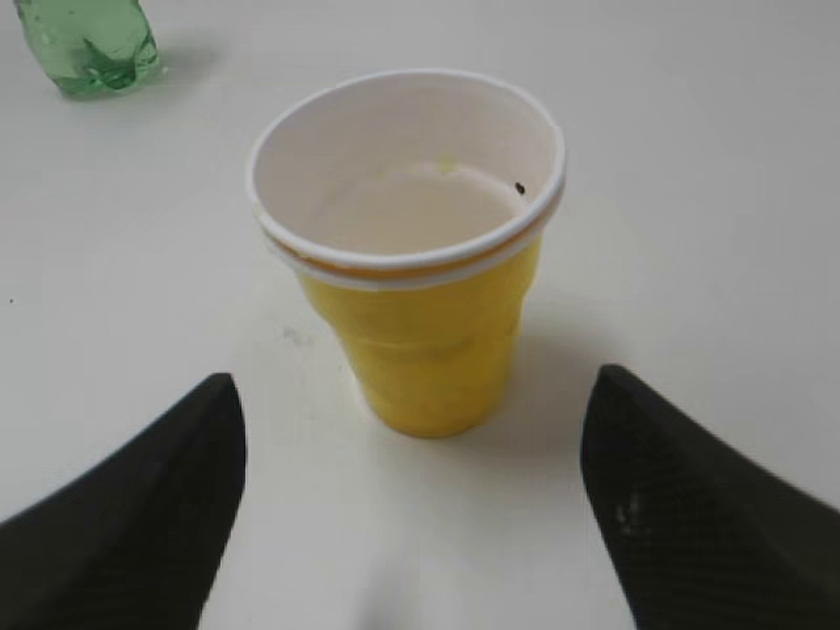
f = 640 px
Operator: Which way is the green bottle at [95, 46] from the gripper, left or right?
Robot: left
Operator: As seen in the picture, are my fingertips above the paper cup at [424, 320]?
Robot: no
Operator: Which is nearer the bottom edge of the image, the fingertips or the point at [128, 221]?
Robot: the fingertips
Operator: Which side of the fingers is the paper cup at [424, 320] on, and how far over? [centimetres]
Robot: right 0.2 centimeters
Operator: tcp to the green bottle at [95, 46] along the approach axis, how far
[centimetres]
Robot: 24.6 centimeters
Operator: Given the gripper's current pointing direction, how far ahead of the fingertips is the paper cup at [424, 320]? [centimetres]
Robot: 2.1 centimeters
